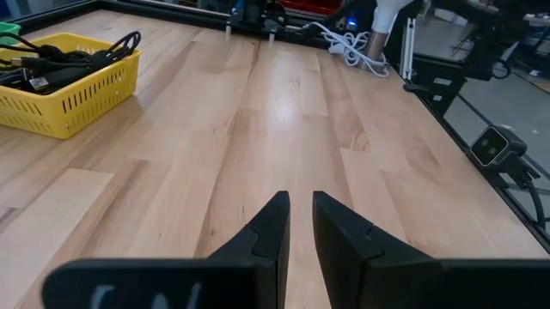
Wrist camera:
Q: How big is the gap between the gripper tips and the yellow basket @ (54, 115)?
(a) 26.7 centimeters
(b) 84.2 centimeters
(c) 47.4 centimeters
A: (a) 26.7 centimeters
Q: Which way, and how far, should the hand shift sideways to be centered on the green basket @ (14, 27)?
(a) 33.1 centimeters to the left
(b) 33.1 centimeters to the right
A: (a) 33.1 centimeters to the left
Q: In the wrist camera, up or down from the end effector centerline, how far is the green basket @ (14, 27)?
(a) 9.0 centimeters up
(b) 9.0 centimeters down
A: (a) 9.0 centimeters up
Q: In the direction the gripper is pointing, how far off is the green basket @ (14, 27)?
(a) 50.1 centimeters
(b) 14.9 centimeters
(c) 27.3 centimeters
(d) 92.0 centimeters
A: (c) 27.3 centimeters
